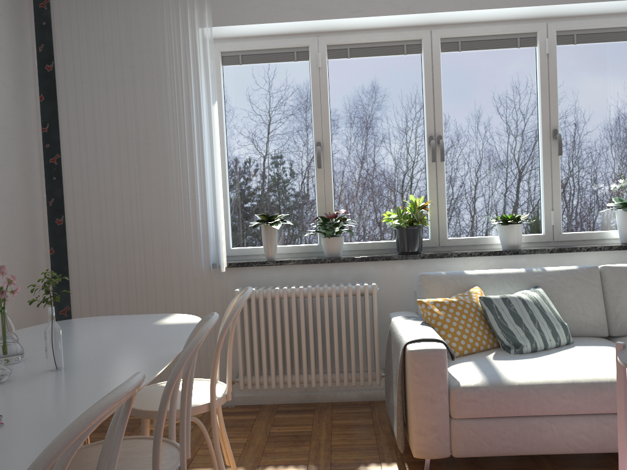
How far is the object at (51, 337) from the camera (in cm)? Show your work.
Edges: (56, 273), (47, 370)
Real size ≈ 28.4 cm
Size in the image = √((56 − 47)² + (370 − 273)²) = 97 px
Focal length ≈ 540 px
Distance = focal length × real size ÷ size in the image = 540 × 28.4 ÷ 97 = 158.1 cm
